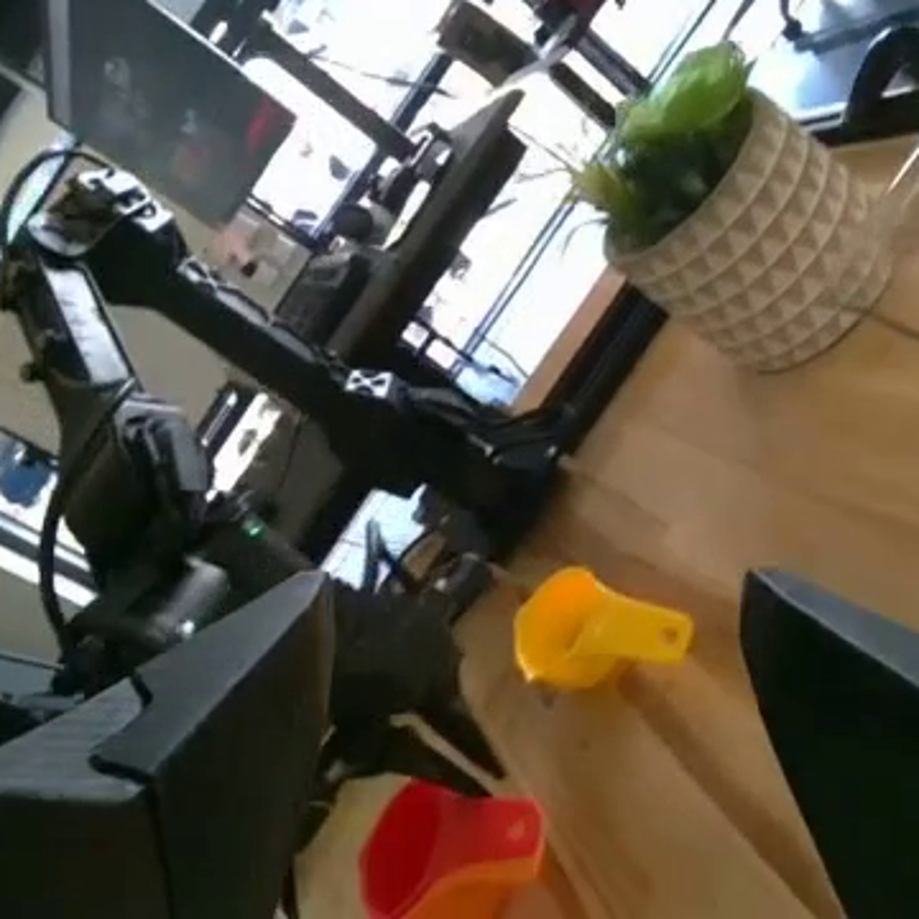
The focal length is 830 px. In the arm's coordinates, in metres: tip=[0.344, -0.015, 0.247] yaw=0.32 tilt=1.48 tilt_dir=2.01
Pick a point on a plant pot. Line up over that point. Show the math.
Plant pot: at (754, 195)
Spot straight below the gripper: right of the picture
Gap right in the picture ≈ 0.071 m, after correcting for the viewing angle (in raw pixels, the point is left of the landing spot)
Gap up in the picture ≈ 0.377 m
Picture right, in the arm's axes = (cos(yaw), sin(yaw)) = (cos(0.32), sin(0.32)) = (0.949, 0.315)
Picture up, in the arm's axes = (-sin(yaw), cos(yaw)) = (-0.315, 0.949)
Move = gap right × picture right + gap up × picture up = 0.071 × (0.949, 0.315) + 0.377 × (-0.315, 0.949) = (-0.051, 0.380) m
New position = tip + move = (0.344, -0.015) + (-0.051, 0.380) = (0.293, 0.365) m
Length of the move = √((-0.051)² + 0.380²) = 0.383 m
Lined up already (within 0.02 m)? 0.383 ≥ 0.02, so no
